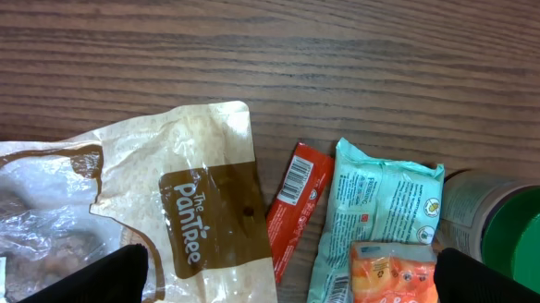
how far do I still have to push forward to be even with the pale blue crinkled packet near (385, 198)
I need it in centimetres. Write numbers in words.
Ten centimetres.
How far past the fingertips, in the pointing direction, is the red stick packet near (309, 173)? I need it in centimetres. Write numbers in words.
Twelve centimetres.
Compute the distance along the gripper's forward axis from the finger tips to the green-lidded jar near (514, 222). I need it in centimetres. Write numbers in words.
Five centimetres.
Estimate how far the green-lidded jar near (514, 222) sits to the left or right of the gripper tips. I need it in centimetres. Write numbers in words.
Right: eleven centimetres.
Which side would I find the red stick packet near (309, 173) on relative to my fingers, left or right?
Right.
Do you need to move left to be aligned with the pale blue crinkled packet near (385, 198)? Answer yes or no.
No.
